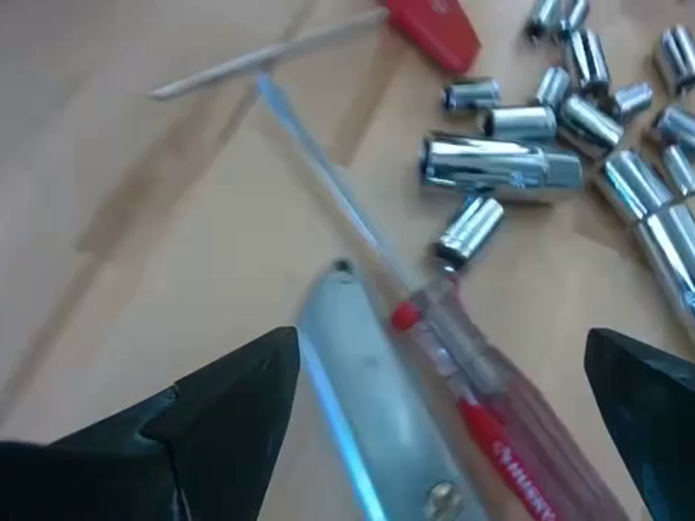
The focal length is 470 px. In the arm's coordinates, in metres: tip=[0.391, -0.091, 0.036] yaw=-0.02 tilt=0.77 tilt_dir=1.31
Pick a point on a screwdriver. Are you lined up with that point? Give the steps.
Screwdriver: at (521, 436)
Where the gripper would land if it went straight down: (413, 370)
Error right in the picture: about 0.032 m
Error up in the picture: about -0.018 m
Picture right, in the arm's axes = (cos(yaw), sin(yaw)) = (cos(-0.02), sin(-0.02)) = (1.000, -0.020)
Picture up, in the arm's axes = (-sin(yaw), cos(yaw)) = (0.020, 1.000)
Move = error right * picture right + error up * picture up = 0.032 * (1.000, -0.020) + (-0.018) * (0.020, 1.000) = (0.032, -0.019) m
Goal = tip + move = (0.391, -0.091) + (0.032, -0.019) = (0.423, -0.110) m
Length of the move = sqrt(0.032^2 + (-0.019)^2) = 0.037 m
Lined up (within 0.02 m)? 0.037 >= 0.02, so no
